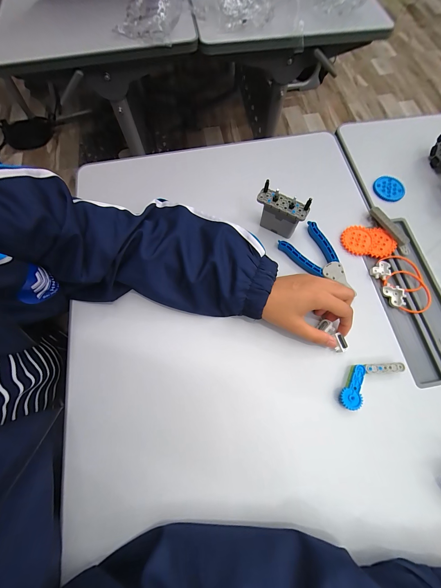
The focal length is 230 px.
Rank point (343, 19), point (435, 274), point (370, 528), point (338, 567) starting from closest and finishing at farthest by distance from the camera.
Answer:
point (338, 567), point (370, 528), point (435, 274), point (343, 19)

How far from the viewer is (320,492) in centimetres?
26.3

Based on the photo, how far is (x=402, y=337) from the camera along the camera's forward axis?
1.060 ft

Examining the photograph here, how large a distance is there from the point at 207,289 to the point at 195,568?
0.890 ft

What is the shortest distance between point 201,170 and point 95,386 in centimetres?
42.6

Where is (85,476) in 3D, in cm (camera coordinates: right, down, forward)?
(-15.5, 20.9, 26.6)

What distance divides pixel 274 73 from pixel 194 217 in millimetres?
659

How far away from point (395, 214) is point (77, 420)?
1.819ft

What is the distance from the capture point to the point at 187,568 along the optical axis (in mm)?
211

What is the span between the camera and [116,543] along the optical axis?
249mm

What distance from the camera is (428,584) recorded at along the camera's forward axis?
0.208m

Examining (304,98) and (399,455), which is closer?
(399,455)

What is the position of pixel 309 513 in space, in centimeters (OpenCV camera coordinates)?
(9.9, 24.4, 25.6)

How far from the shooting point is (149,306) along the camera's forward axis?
0.337 m

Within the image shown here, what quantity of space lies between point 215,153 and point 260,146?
8.8 centimetres

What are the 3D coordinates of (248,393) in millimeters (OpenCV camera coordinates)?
(37, 129, 300)

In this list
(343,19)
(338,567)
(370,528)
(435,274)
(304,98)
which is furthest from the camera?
(304,98)

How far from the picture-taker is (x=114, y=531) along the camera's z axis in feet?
0.828

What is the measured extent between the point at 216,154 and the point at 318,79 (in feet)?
4.722

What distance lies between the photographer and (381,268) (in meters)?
0.347

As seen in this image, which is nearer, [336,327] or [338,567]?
[338,567]

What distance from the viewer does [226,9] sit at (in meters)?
0.563

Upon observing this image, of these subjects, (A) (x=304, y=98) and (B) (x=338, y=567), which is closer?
(B) (x=338, y=567)
